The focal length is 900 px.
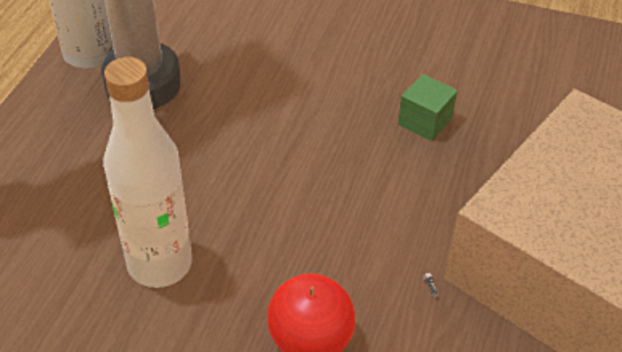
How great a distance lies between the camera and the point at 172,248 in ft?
2.487

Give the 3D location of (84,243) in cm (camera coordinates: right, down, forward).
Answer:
(-21.0, 6.3, 82.0)

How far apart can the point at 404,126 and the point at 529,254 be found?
0.835 ft

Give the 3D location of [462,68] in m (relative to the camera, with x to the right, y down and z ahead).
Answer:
(0.162, -0.117, 0.986)

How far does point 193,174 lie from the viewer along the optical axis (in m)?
0.878

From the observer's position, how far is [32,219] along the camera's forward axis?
0.837 metres

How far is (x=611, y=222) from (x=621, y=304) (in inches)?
3.03

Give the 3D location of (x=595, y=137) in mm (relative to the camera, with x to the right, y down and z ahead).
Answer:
(242, -33, 790)

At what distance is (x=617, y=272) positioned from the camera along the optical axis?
698mm

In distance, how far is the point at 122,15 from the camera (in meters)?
0.855

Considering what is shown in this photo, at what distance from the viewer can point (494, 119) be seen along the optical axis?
935 mm

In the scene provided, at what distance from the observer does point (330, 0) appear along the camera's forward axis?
3.483 ft

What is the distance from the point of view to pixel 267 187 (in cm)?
86.9

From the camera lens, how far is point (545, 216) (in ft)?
2.401
